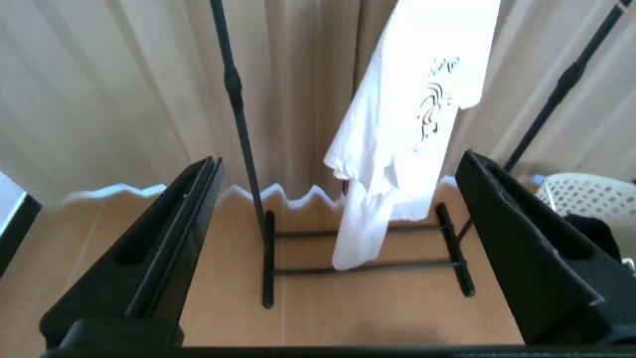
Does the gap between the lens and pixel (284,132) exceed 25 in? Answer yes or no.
yes
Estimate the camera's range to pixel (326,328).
It's roughly 114.5 cm from the lens.
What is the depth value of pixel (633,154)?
Approximately 139.8 cm.
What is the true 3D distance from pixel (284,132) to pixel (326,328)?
Roughly 71.9 cm in a straight line.
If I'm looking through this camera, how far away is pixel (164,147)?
130.6 cm, roughly.
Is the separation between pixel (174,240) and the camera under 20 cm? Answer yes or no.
yes
